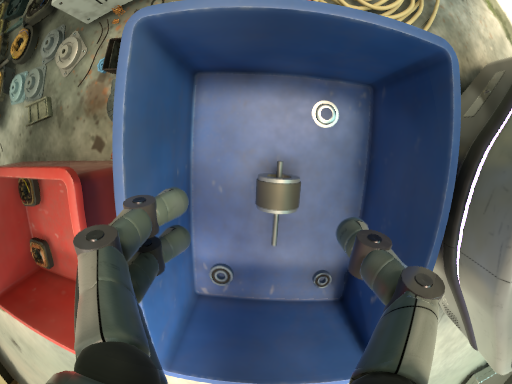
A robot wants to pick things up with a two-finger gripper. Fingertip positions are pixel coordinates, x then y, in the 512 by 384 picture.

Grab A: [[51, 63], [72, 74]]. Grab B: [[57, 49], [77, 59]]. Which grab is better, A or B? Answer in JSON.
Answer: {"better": "B", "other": "slips"}

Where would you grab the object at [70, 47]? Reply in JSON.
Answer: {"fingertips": [[64, 72], [69, 35]]}

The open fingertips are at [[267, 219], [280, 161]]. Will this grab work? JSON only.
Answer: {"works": true}

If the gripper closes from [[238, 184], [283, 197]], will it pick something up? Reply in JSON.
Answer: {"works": false, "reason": "finger_hits_object"}

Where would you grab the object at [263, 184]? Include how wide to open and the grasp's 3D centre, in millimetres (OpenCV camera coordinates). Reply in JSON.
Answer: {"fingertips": [[275, 215], [279, 167]], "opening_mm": 66, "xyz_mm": [29, 0, 320]}

